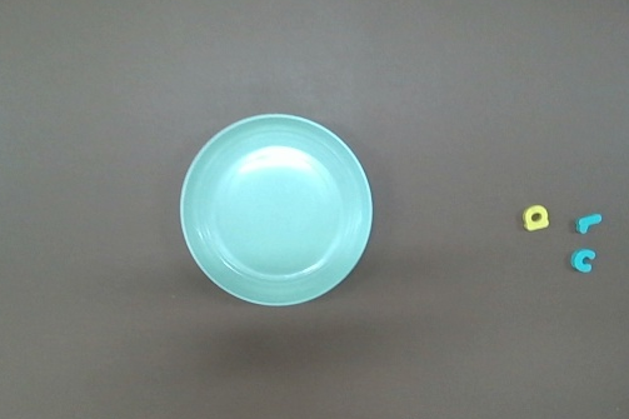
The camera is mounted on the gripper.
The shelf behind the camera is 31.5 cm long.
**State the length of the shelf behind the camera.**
31.5 cm

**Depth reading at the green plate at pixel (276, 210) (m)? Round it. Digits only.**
0.52

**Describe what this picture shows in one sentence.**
A round, pale turquoise plate sits on a plain grey-brown surface, with one yellow and two blue letter-shaped pieces off to the right.

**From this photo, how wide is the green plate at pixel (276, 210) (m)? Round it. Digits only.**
0.20

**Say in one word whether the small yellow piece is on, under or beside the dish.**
Beside

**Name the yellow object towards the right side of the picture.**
A small letter-shaped piece

